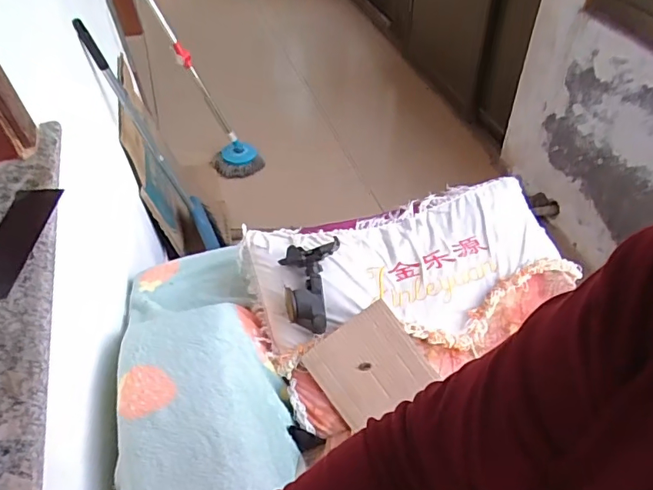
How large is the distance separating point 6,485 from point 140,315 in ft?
1.761

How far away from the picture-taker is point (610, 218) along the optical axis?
167.5 cm

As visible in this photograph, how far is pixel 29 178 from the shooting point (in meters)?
0.629

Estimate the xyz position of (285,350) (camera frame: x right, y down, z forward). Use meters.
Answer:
(-0.067, 0.172, 0.795)

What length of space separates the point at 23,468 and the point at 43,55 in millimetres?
1639

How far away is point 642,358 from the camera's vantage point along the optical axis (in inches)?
7.83

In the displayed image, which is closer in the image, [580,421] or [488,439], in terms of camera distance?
[580,421]

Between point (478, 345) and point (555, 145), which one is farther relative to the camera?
point (555, 145)

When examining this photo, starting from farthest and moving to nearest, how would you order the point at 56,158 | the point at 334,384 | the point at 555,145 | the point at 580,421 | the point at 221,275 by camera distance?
the point at 555,145 → the point at 221,275 → the point at 334,384 → the point at 56,158 → the point at 580,421

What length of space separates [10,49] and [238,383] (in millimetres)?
1536

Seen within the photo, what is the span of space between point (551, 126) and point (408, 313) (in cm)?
135.3

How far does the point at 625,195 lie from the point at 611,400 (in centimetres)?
162.9

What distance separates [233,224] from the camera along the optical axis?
2.110 metres

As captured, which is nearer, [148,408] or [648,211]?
[148,408]

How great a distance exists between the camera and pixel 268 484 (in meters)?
0.540

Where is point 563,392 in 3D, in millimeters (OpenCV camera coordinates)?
(108, 68, 226)

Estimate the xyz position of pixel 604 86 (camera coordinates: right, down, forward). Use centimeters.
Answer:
(87.3, -49.5, 163.6)

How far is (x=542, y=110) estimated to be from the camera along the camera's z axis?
188.4cm

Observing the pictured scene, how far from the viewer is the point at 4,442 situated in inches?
14.89

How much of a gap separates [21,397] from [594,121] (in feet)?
5.835

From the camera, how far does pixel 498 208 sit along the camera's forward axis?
1014 mm

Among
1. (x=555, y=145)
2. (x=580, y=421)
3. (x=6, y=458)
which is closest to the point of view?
(x=580, y=421)

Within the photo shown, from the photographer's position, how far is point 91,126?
6.082 feet
